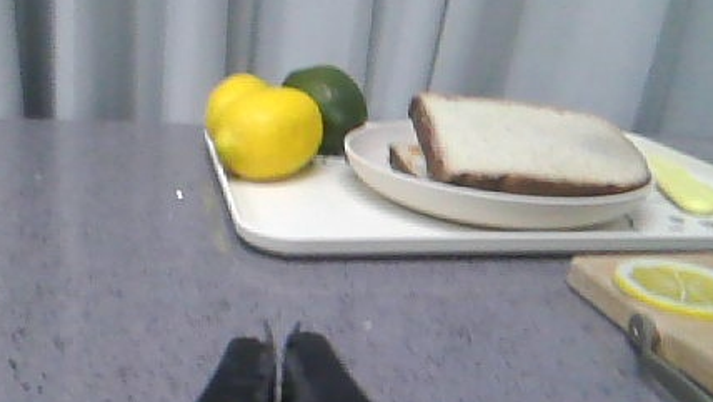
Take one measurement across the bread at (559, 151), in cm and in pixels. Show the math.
True size ≈ 14.1 cm
Edge pixels: (417, 136), (645, 161)
Apparent size = sqrt((645 - 417)^2 + (161 - 136)^2) = 229 px
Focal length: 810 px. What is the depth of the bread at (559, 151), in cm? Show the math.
Depth = focal length * true size / apparent size = 810 * 14.1 / 229 = 49.9 cm
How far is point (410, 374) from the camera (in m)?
0.325
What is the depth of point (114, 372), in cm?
31.3
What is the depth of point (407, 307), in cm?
38.5
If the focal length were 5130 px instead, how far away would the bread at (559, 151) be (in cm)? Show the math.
Depth = focal length * true size / apparent size = 5130 * 14.1 / 229 = 315.9 cm
